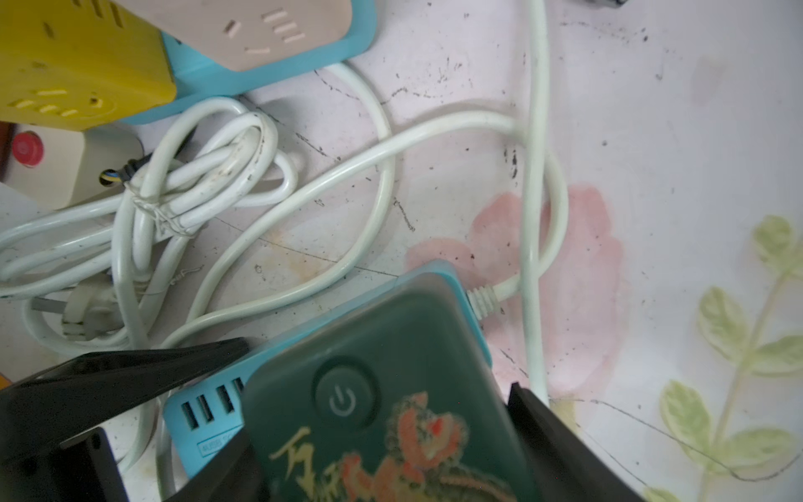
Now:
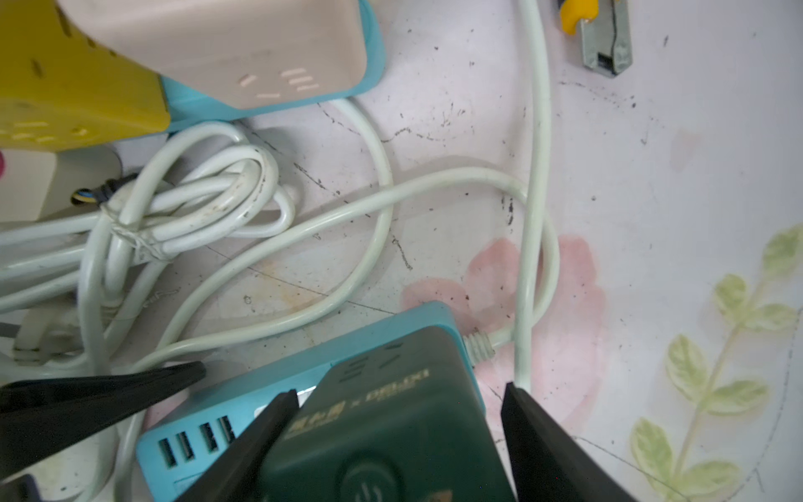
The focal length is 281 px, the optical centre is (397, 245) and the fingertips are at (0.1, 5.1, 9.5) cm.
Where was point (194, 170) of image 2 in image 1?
[204, 146]
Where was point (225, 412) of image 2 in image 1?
[238, 374]
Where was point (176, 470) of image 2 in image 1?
[198, 431]
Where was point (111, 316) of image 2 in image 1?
[142, 290]
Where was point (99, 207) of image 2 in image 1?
[124, 186]
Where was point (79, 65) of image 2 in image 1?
[88, 32]
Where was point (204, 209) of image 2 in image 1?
[211, 175]
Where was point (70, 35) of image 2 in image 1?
[78, 5]
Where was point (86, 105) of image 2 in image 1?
[96, 70]
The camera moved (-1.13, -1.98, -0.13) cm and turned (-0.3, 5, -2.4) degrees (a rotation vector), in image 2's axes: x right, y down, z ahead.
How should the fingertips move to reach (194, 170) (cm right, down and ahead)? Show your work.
Match in image 1: (204, 146)
Lens distortion: small
Corrected for the turn = (204, 146) rotated by (0.3, -5, 2.4) degrees = (170, 129)
Shift in y = 129 - 170 = -41 px
Pixels from centre = 129 - 245 = -116 px
Depth = (focal length * move down - pixels from centre * move ahead) / shift = (281 * (-1.98) - (-116) * (-0.13)) / (-41) = (-556.38 - 15.08) / (-41) = -571.46 / (-41) = 13.9 cm
Right of the camera ~ -10.0 cm
Down from the camera ~ -3.5 cm
From the fingertips = (right, down, depth) - fingertips = (-10.0, -3.5, 13.9) - (0.1, 5.1, 9.5) = (-10.1, -8.6, 4.4) cm
Between the fingers? no
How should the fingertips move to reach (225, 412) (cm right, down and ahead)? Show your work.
Match in image 1: (238, 374)
Lens distortion: small
Corrected for the turn = (238, 374) rotated by (0.3, -5, 2.4) degrees = (199, 372)
Shift in y = 372 - 412 = -40 px
Pixels from centre = 372 - 245 = 127 px
Depth = (focal length * move down - pixels from centre * move ahead) / shift = (281 * (-1.98) - 127 * (-0.13)) / (-40) = (-556.38 - (-16.51)) / (-40) = -539.87 / (-40) = 13.5 cm
Right of the camera ~ -8.3 cm
Down from the camera ~ 7.5 cm
From the fingertips = (right, down, depth) - fingertips = (-8.3, 7.5, 13.5) - (0.1, 5.1, 9.5) = (-8.4, 2.4, 4.0) cm
Between the fingers? no
